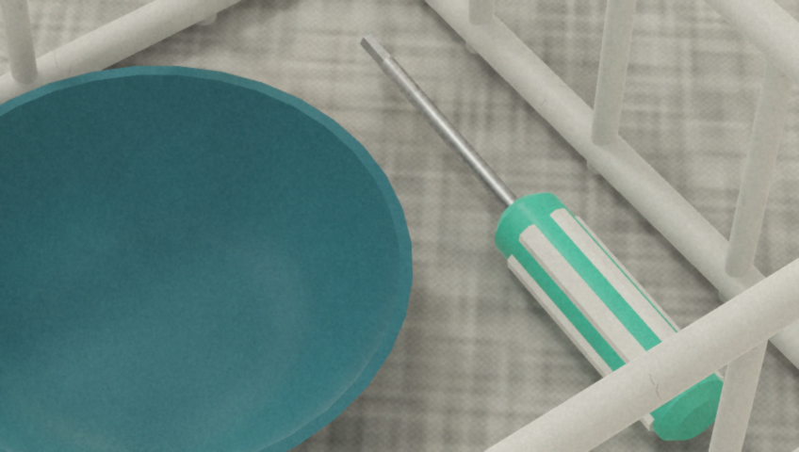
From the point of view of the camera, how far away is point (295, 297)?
56.8 centimetres

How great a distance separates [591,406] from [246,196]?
0.164 metres

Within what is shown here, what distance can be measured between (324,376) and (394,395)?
0.067 feet

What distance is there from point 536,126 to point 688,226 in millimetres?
55

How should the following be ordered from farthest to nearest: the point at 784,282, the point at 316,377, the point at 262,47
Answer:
1. the point at 262,47
2. the point at 316,377
3. the point at 784,282

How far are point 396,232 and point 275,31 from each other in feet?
0.331

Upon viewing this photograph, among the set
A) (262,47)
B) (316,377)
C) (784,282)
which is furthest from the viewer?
(262,47)

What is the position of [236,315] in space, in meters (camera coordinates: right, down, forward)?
(-0.039, 0.022, 0.565)

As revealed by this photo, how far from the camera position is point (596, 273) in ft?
1.822

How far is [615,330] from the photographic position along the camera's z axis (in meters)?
0.546

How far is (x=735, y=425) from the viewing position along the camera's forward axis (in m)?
0.486

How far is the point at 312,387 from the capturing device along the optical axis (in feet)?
1.786

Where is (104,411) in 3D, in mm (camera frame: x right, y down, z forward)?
(-68, 43, 547)

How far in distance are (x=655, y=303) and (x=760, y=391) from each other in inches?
1.29

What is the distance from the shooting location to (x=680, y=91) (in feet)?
2.031

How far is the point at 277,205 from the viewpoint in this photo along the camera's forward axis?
1.898 feet

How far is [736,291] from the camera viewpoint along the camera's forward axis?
1.857 ft

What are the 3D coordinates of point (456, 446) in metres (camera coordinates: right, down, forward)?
(0.013, 0.051, 0.548)

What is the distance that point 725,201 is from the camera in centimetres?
59.6

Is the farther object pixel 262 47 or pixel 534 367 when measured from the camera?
pixel 262 47

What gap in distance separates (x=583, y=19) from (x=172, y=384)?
0.527ft

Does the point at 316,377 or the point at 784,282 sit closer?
the point at 784,282
